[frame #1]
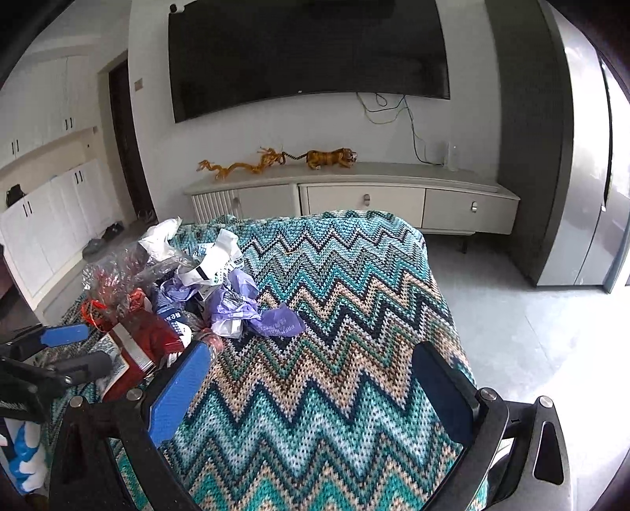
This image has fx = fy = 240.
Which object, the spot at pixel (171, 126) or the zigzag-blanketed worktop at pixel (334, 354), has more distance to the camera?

spot at pixel (171, 126)

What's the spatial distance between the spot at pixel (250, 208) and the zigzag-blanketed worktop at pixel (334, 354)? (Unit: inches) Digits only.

42

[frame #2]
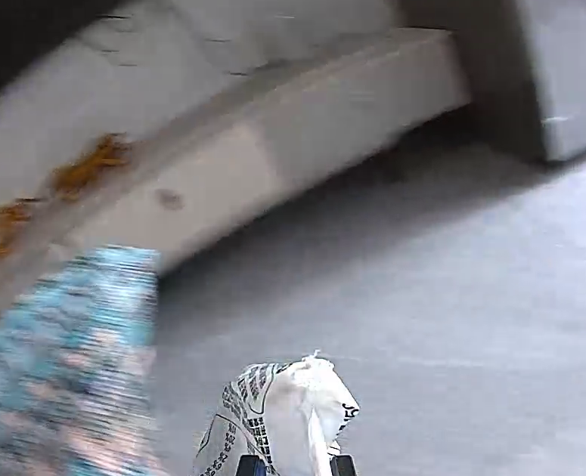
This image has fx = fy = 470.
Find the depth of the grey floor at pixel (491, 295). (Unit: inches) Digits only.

33

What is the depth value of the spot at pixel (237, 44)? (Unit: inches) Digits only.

52

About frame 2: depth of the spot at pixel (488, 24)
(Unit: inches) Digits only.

39

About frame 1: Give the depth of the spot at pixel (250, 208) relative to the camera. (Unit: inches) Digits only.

45

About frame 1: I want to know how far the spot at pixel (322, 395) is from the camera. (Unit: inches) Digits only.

7

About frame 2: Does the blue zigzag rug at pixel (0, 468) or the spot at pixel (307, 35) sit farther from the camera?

spot at pixel (307, 35)

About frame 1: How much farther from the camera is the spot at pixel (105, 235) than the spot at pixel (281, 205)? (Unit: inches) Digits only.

29

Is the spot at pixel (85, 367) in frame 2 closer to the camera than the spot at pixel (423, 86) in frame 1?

yes

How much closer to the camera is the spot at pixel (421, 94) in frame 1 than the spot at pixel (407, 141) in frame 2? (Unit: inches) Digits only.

21

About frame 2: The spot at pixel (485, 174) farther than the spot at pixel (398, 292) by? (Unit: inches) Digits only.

9

